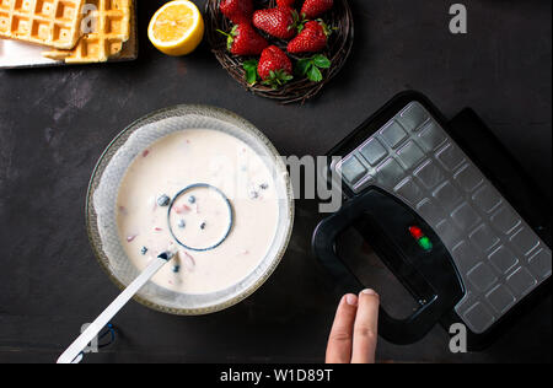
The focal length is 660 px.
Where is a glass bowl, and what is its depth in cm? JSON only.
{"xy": [123, 263], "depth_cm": 72.1}
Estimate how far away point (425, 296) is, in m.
0.688
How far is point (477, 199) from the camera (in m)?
0.714
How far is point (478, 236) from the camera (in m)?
0.713
